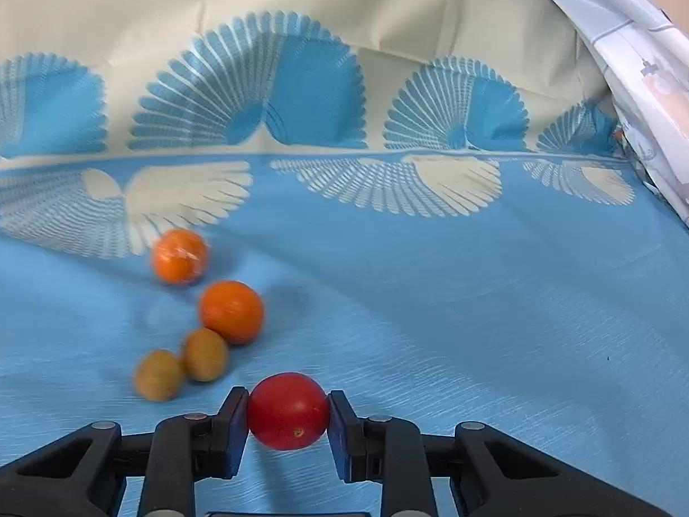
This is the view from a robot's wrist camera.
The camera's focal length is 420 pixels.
Query: How wide does the yellow fruit near (204, 354) measure?
a: 2.3 cm b: 3.9 cm
Result: a
Query: Which lies at the greater depth: the yellow fruit near (204, 354) or the red tomato?
a: the yellow fruit b: the red tomato
Result: a
Query: How much distance separates the camera from the bedsheet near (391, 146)?
a: 13.9 cm b: 86.2 cm c: 46.9 cm d: 25.6 cm
Result: c
